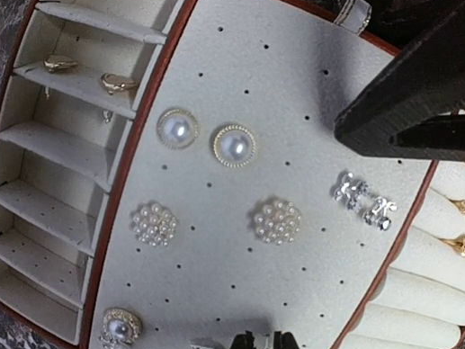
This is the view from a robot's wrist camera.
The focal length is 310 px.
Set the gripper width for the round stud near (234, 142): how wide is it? 1.2cm
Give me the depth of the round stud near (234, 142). 8.6cm
